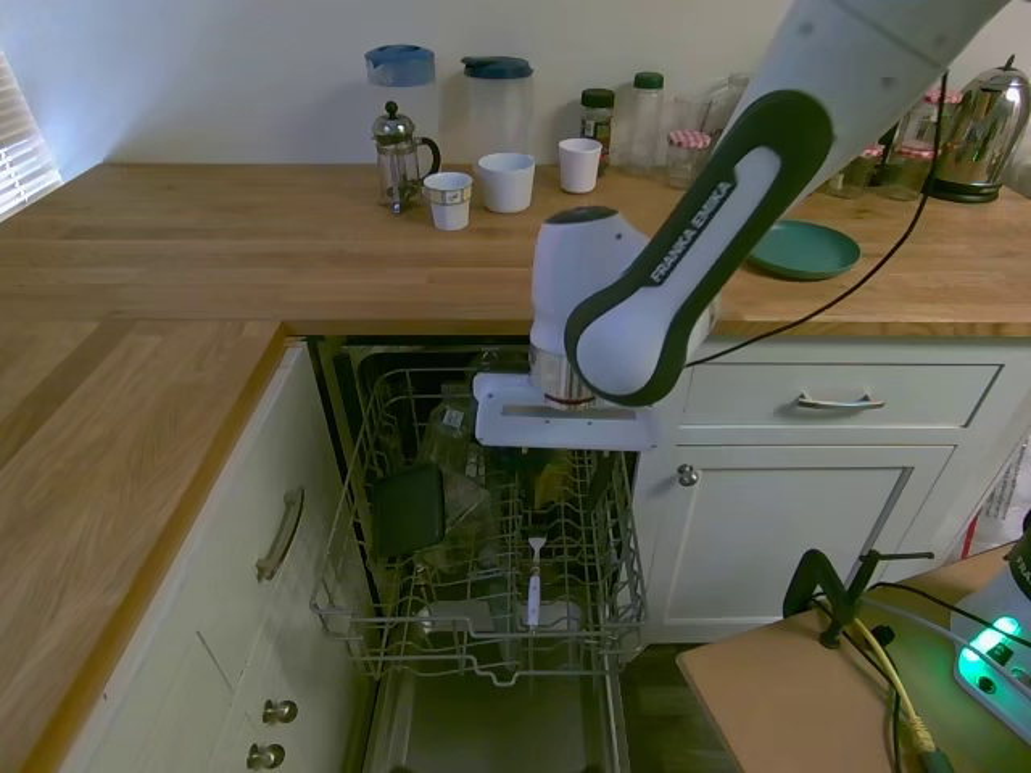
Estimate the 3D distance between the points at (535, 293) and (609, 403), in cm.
13.6
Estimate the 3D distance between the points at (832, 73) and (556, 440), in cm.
40.8
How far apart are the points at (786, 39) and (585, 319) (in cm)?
23.2
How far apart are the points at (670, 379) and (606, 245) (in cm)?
14.6
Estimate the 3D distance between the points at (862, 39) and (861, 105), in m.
0.04
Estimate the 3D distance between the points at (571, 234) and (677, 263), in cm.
13.3
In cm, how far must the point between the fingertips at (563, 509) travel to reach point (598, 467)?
8.0
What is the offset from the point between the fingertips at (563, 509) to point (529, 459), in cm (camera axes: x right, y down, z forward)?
-4.1, -6.4, -4.3
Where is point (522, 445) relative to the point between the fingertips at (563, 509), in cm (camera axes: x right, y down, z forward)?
-4.8, -8.0, -5.1
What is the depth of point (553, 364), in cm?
61.4
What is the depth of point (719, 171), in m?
0.43
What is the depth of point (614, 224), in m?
0.56
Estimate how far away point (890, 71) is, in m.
0.40
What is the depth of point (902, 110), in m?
0.42
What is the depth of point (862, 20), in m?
0.39
